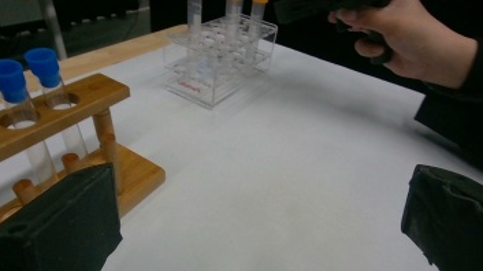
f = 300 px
Question: Does the width of the blue cap at [40, 56] exceed 4 cm?
(A) No
(B) Yes
Answer: (A) No

Question: Which lateral direction should the wooden tube rack at [96, 92] be displaced in so that it is horizontally centred in the frame, the camera remaining stationary?
(A) right
(B) left
Answer: (A) right

